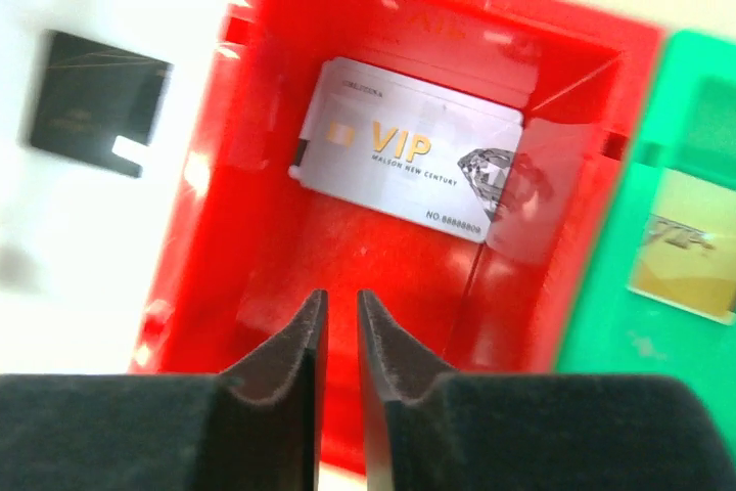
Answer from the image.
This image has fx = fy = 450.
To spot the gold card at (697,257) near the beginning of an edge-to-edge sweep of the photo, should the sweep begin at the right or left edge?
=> Right.
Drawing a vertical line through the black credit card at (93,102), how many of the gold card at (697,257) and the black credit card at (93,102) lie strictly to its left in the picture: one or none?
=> None.
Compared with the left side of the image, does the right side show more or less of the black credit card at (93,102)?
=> Less.
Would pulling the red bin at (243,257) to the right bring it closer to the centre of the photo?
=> Yes.
